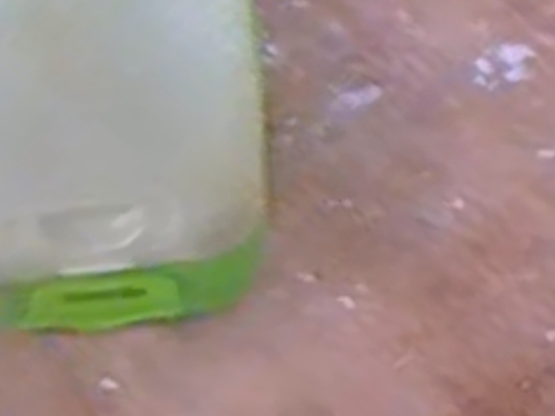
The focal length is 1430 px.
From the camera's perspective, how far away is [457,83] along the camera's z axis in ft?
1.934

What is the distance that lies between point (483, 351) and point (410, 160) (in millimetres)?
90

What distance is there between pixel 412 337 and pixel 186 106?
4.54 inches

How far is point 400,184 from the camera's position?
560 mm

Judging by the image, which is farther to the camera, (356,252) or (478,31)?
(478,31)

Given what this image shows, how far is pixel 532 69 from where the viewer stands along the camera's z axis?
0.594 m

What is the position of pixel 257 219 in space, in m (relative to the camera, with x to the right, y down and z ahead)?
(-0.007, 0.004, 0.490)

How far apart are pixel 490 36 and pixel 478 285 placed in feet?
0.419

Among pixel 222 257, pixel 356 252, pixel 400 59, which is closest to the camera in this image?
pixel 222 257

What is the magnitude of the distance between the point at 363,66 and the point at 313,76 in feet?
0.070

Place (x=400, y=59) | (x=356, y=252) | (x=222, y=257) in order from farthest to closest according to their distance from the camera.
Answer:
(x=400, y=59), (x=356, y=252), (x=222, y=257)

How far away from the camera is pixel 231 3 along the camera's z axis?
53.4 centimetres

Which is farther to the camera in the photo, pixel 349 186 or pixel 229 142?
pixel 349 186

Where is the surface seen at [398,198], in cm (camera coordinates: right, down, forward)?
(4.7, -0.4, 55.7)

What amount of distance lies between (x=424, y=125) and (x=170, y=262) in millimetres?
140

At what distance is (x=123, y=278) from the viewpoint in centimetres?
48.8

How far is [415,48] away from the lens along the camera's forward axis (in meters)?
0.603

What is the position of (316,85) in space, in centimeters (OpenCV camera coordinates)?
(1.6, -5.0, 59.0)

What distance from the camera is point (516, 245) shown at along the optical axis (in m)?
0.539

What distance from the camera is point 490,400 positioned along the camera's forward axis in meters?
0.502

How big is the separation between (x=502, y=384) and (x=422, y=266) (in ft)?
0.184

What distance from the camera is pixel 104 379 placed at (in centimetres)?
51.2
